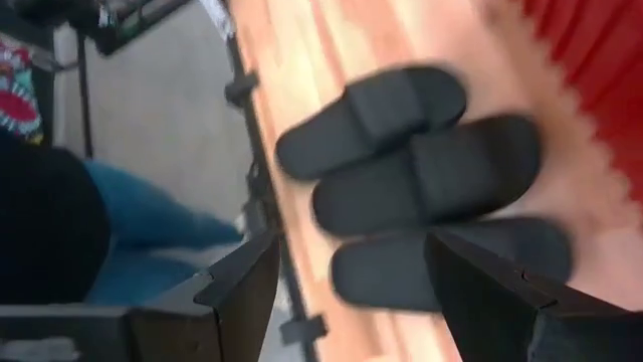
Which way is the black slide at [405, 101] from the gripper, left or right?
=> Right.
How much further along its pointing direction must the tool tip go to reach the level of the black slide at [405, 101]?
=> 27.0 cm.
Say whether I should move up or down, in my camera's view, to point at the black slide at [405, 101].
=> Up.
